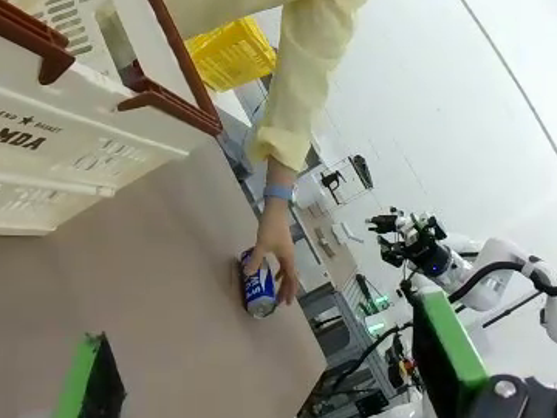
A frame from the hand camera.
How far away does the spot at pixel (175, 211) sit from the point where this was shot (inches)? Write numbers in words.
Thirty-nine inches
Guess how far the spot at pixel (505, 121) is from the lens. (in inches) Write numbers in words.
One hundred forty-six inches
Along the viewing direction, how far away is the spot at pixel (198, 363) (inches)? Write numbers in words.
Thirty inches
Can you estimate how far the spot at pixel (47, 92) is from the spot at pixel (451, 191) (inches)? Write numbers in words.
One hundred fifty inches
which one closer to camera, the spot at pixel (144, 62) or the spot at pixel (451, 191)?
The spot at pixel (144, 62)
